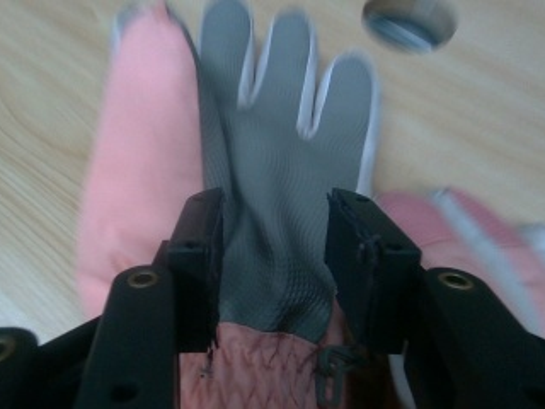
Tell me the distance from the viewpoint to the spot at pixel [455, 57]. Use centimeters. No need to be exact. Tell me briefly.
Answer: 20 centimeters from the camera.
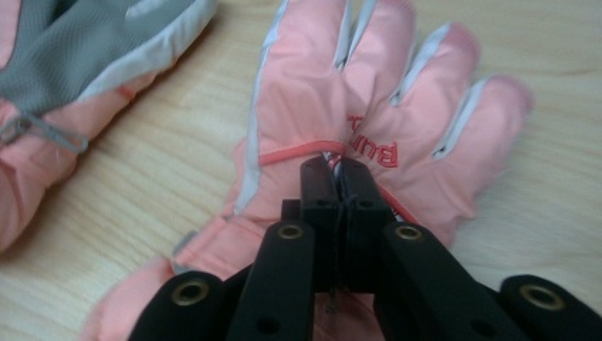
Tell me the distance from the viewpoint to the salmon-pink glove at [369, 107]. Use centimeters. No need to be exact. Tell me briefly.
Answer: 12 centimeters from the camera.
